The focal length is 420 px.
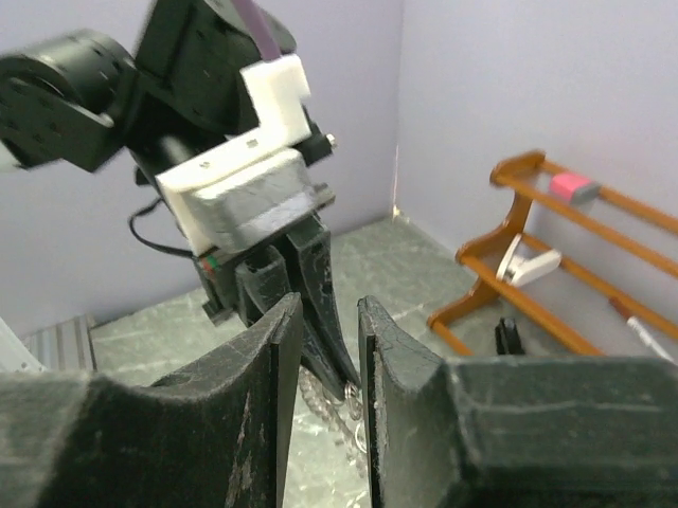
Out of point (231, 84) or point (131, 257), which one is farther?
point (131, 257)

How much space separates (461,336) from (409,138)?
18.06 inches

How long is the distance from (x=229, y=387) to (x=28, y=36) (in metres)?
0.690

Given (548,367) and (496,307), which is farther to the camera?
(496,307)

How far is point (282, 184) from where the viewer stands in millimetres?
155

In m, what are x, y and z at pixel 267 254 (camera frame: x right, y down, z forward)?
(-0.038, 0.002, 0.201)

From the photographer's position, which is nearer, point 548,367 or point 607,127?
point 548,367

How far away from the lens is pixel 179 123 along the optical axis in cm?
25.2

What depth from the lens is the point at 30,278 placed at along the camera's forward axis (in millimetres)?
704

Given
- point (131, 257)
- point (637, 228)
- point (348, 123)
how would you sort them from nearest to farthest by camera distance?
point (637, 228) → point (131, 257) → point (348, 123)

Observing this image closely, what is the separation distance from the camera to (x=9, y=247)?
66.0 centimetres

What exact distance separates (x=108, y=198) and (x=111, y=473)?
77.6cm

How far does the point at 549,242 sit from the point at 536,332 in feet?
0.544

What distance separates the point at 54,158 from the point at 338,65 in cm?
65.7

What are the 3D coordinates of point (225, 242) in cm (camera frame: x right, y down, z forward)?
(-4.6, -0.3, 15.6)

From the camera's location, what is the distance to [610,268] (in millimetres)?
633

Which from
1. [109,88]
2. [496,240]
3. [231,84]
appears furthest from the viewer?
[496,240]

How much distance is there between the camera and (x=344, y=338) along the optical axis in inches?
29.41

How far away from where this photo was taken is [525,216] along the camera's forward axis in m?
0.709

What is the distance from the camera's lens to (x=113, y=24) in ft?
1.897

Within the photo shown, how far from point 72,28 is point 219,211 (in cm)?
60.0

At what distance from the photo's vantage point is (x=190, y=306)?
2.666 ft

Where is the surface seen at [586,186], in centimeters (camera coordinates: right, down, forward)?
(31.8, -8.5, 54.8)
